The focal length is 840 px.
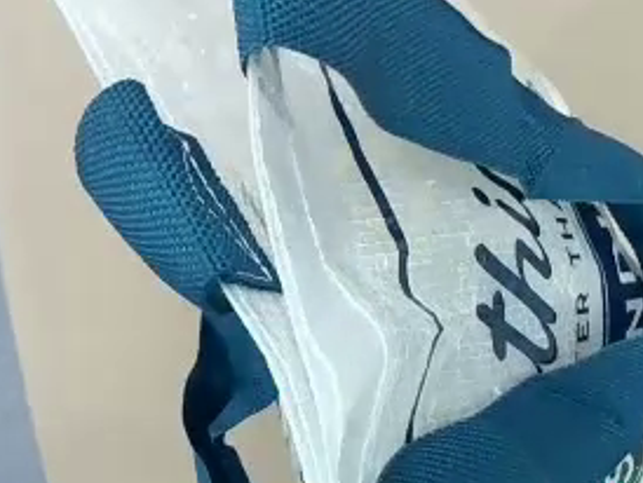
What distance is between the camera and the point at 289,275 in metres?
0.128

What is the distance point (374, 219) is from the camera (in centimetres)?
14.0

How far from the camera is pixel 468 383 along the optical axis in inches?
5.99

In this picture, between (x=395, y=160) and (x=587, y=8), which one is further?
(x=587, y=8)

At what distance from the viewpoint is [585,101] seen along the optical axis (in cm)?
47.1

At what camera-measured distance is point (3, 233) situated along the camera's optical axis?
549mm

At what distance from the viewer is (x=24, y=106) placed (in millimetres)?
536

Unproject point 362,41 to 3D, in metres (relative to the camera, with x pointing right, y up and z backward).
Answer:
(0.006, 0.033, -0.135)

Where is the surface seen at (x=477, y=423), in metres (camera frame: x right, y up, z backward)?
(0.028, -0.032, -0.147)

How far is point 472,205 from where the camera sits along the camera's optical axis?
0.519 ft

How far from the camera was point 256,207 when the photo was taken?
0.132m

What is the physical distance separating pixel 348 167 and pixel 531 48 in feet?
1.215

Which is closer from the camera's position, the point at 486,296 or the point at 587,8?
the point at 486,296

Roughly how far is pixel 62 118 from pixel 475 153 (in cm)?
43.0

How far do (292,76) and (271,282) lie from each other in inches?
1.29

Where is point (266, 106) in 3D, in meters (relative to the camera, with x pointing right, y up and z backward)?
(-0.009, 0.021, -0.130)

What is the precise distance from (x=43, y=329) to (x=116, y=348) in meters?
0.056

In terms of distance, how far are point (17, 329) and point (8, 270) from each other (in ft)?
0.133

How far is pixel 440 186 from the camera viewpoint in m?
0.153
